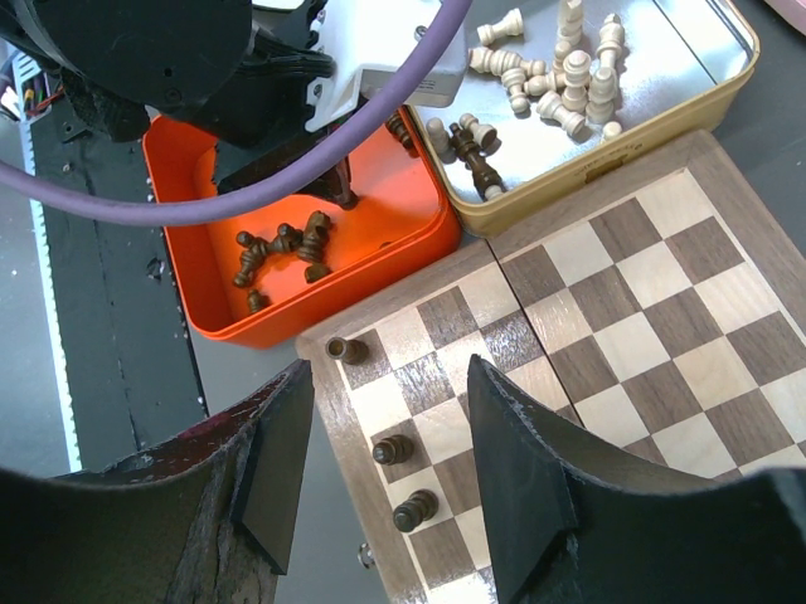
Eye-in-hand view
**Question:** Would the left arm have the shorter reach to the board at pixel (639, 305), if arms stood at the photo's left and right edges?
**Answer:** no

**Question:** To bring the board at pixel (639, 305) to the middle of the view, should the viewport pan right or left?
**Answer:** right

